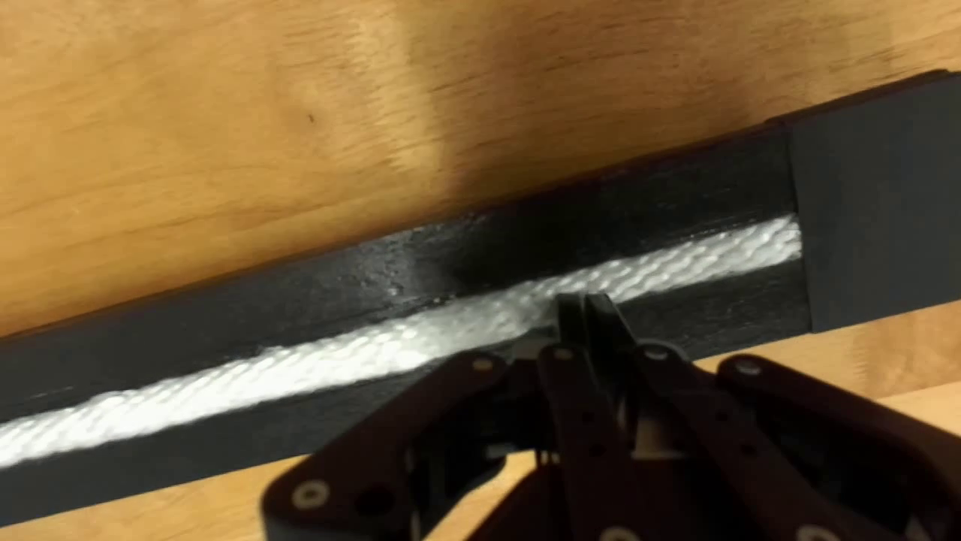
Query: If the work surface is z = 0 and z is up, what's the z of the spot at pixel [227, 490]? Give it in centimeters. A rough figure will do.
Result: Roughly 0 centimetres.
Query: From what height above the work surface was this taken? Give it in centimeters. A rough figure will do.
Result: Roughly 21 centimetres.
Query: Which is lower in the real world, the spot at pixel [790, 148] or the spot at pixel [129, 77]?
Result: The spot at pixel [129, 77].
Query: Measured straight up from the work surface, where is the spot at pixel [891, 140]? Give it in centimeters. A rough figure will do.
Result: Roughly 6 centimetres.
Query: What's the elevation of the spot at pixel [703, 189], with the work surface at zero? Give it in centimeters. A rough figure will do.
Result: Roughly 6 centimetres.
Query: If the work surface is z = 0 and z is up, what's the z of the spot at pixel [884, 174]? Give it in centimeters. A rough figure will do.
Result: Roughly 6 centimetres.
